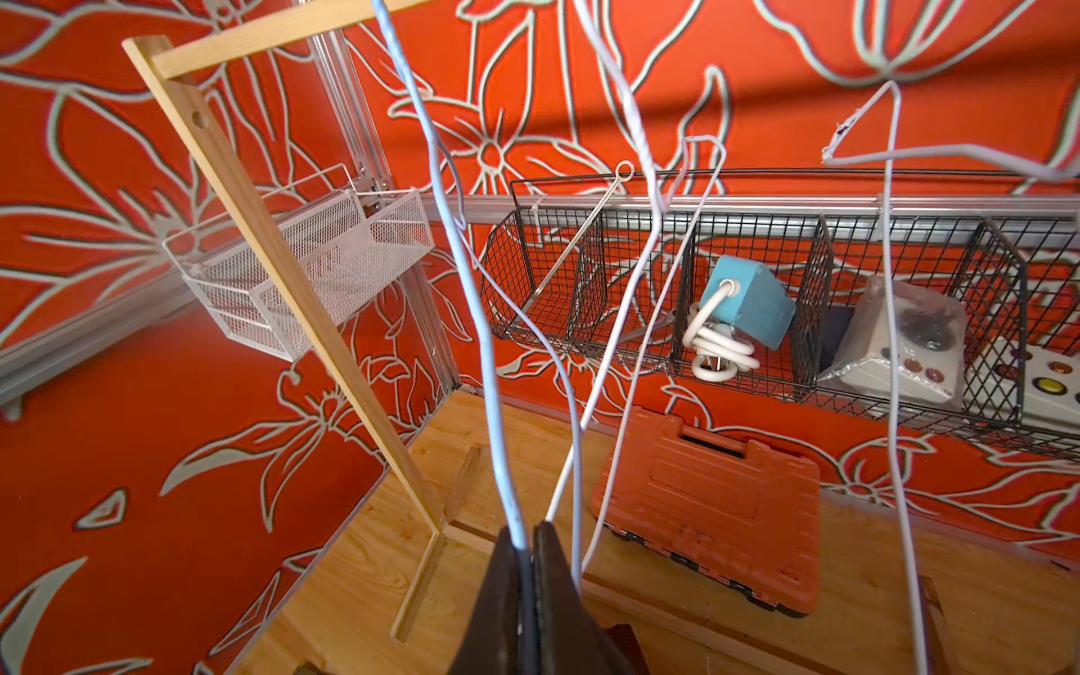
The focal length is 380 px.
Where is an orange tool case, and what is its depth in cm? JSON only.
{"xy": [718, 500], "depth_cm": 50.4}
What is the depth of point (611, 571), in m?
0.513
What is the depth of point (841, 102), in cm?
32.9
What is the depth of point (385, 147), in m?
0.593
